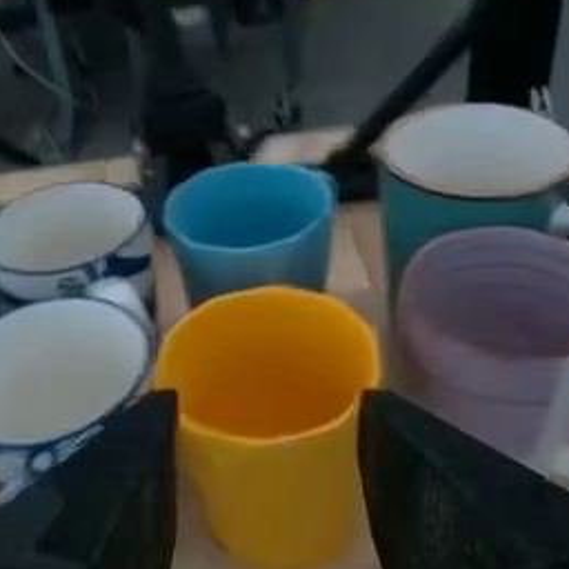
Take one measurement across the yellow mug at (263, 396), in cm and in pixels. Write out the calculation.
Physical size ≈ 12.5 cm
Edge pixels: (239, 561), (279, 288)
Apparent size = √((279 − 239)² + (561 − 288)²) = 276 px
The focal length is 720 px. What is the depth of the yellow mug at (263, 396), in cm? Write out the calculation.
Depth = focal length × physical size ÷ apparent size = 720 × 12.5 ÷ 276 = 32.6 cm
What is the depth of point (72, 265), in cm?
34.8
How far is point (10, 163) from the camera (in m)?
3.112
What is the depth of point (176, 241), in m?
0.368
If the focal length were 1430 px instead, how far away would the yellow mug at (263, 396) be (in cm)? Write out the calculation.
Depth = focal length × physical size ÷ apparent size = 1430 × 12.5 ÷ 276 = 64.8 cm
